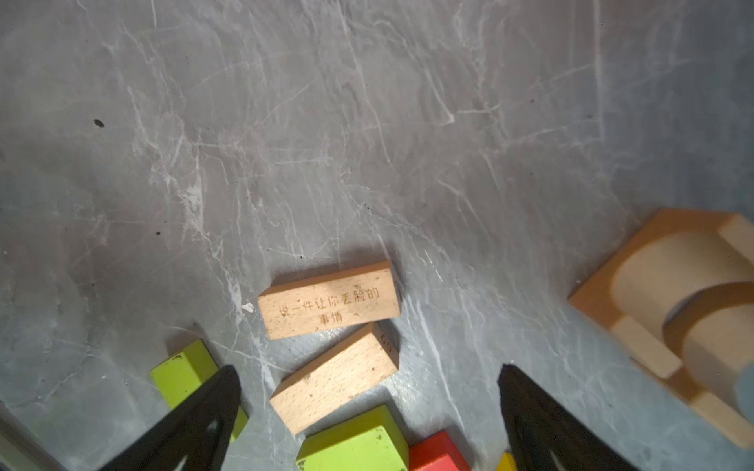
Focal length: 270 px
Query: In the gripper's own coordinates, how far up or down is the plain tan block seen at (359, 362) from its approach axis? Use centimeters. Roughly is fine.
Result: It's 4 centimeters down.
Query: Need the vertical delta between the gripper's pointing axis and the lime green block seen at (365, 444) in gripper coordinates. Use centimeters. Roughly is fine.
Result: Move 8 centimeters down.
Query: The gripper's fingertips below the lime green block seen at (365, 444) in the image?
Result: No.
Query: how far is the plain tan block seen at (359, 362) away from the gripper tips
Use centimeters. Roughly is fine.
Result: I estimate 5 centimeters.
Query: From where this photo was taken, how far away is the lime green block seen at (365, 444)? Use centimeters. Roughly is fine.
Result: I'd say 15 centimeters.
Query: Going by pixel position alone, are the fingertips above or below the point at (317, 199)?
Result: The fingertips appear below the point at (317, 199) in the image.
